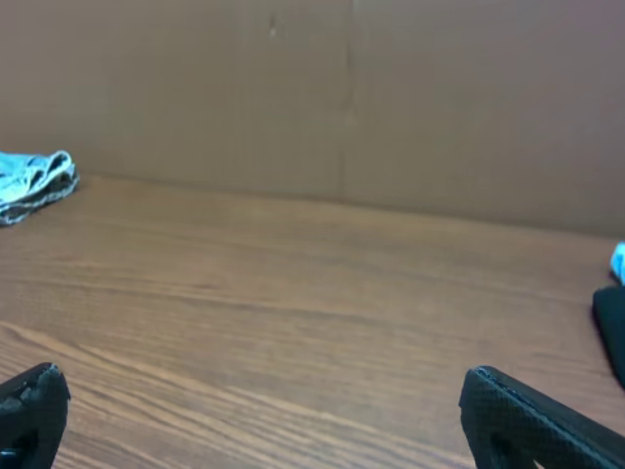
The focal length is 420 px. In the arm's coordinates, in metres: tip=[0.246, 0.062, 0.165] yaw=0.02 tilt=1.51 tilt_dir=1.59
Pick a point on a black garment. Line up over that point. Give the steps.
Black garment: pixel (619, 318)
Where the gripper would land: below the image
Error right in the image: about 0.302 m
Error up in the image: about 0.218 m
Image right, in the arm's axes = (cos(yaw), sin(yaw)) = (cos(0.02), sin(0.02)) = (1.000, 0.020)
Image up, in the arm's axes = (-sin(yaw), cos(yaw)) = (-0.020, 1.000)
Move = error right * image right + error up * image up = 0.302 * (1.000, 0.020) + 0.218 * (-0.020, 1.000) = (0.298, 0.224) m
Target = tip + move = (0.246, 0.062) + (0.298, 0.224) = (0.544, 0.286) m
Distance to move = sqrt(0.298^2 + 0.224^2) = 0.373 m
Lined up before moving (within 0.02 m)? 0.373 >= 0.02, so no
